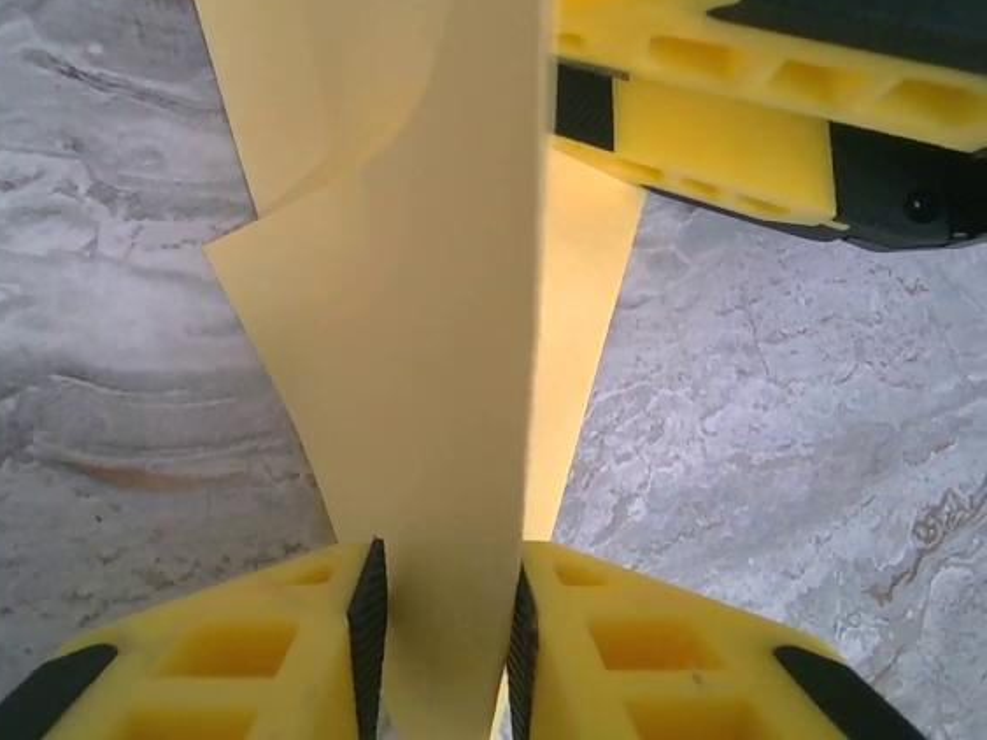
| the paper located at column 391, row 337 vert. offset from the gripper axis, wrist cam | 3 centimetres up |
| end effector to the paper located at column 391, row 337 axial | 2 centimetres |
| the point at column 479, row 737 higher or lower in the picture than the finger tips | lower |
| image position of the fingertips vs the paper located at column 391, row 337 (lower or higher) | lower |
